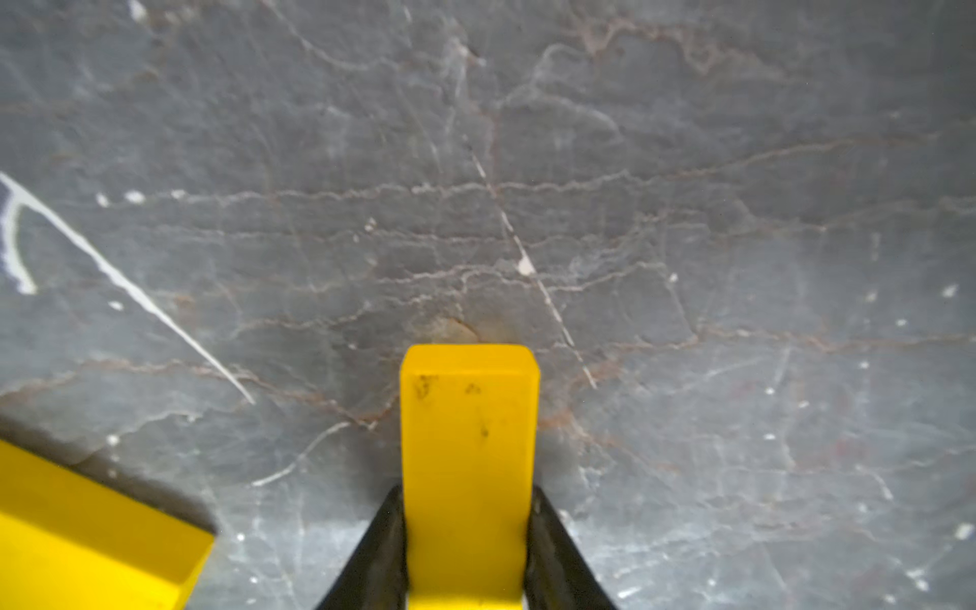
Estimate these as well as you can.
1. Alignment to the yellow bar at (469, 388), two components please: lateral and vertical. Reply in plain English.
Just 0.2 centimetres to the left and 4.3 centimetres up.
